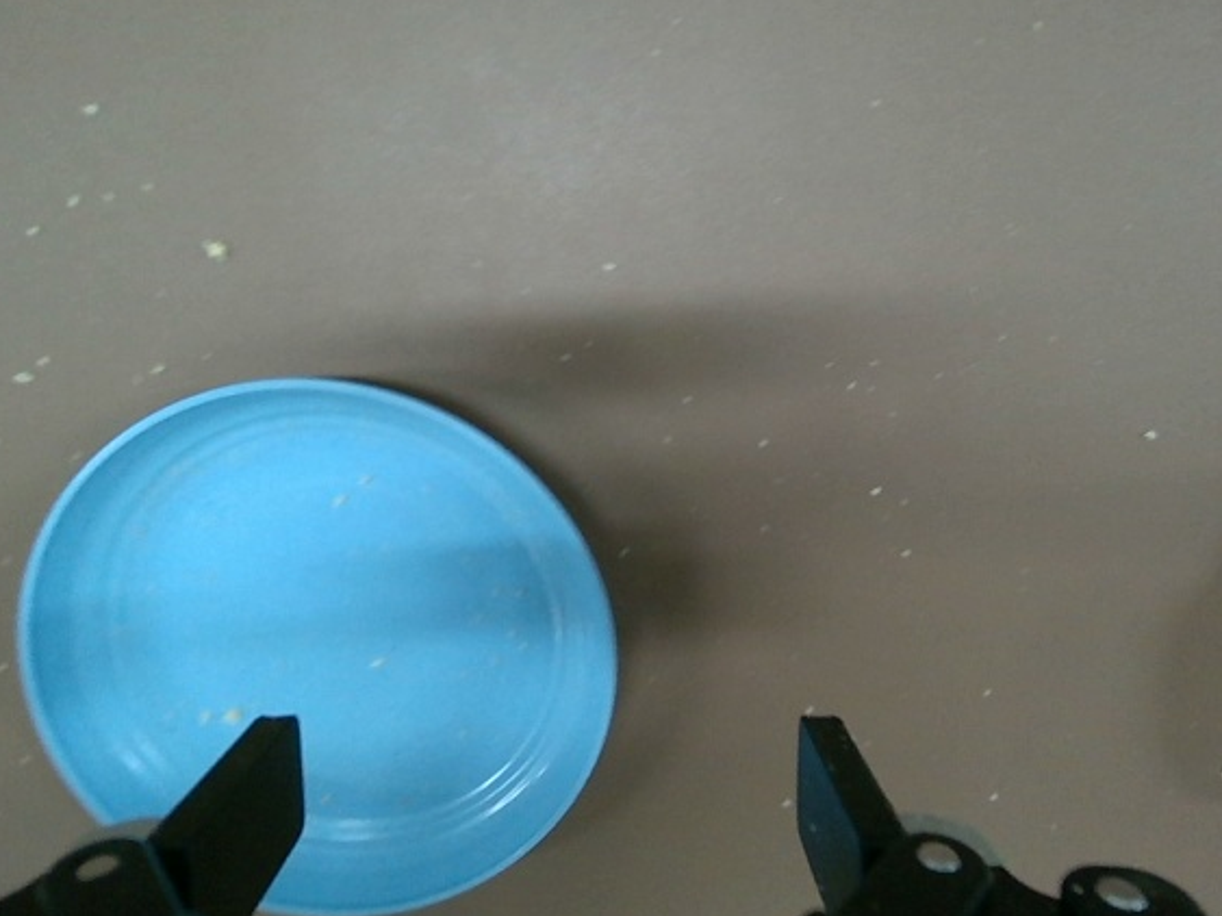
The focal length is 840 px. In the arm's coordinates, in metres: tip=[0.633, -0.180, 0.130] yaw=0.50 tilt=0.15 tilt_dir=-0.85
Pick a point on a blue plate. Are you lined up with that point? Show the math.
Blue plate: at (317, 624)
Spot straight below the gripper: (563, 524)
Error right in the picture ~ -0.089 m
Error up in the picture ~ -0.042 m
Picture right, in the arm's axes = (cos(yaw), sin(yaw)) = (cos(0.50), sin(0.50)) = (0.878, 0.479)
Picture up, in the arm's axes = (-sin(yaw), cos(yaw)) = (-0.479, 0.878)
Move = error right * picture right + error up * picture up = -0.089 * (0.878, 0.479) + (-0.042) * (-0.479, 0.878) = (-0.058, -0.080) m
Goal = tip + move = (0.633, -0.180) + (-0.058, -0.080) = (0.575, -0.260) m
Distance to move = sqrt((-0.058)**2 + (-0.080)**2) = 0.099 m
Lined up (within 0.02 m)? 0.099 >= 0.02, so no
